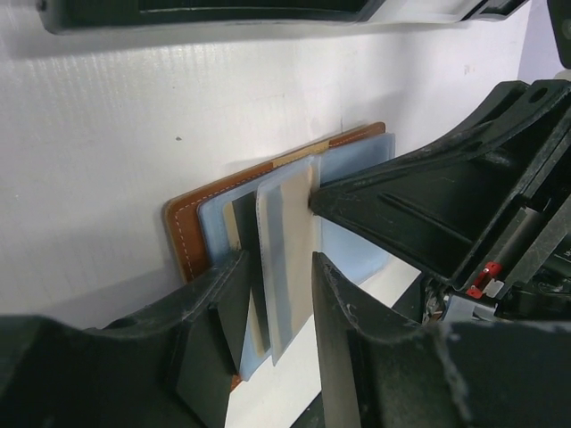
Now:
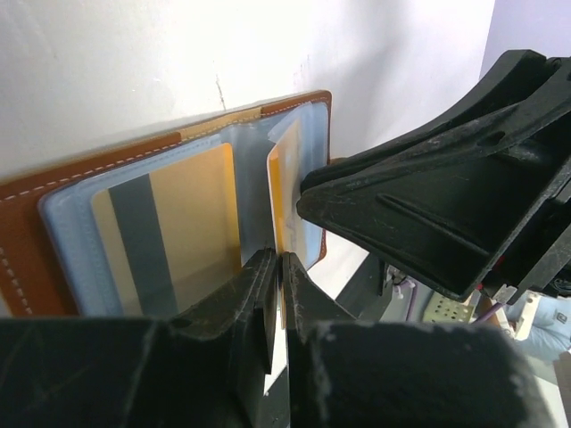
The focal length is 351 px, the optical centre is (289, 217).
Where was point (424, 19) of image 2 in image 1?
[460, 98]
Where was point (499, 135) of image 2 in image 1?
moved
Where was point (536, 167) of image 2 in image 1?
moved
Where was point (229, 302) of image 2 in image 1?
on the gripper
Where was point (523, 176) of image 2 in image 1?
moved
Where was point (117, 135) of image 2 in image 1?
[295, 142]
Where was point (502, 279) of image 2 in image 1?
moved
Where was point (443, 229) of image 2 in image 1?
moved
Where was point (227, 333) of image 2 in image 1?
on the gripper
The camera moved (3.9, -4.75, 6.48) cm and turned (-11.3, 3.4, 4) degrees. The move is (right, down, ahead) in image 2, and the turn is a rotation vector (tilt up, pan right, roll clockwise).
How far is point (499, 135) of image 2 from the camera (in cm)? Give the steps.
Same point in image 1: it moved, so can't triangulate
Estimated depth ~ 12.7 cm
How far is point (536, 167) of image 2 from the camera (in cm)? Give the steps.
Same point in image 1: it moved, so can't triangulate
Estimated depth ~ 12.6 cm
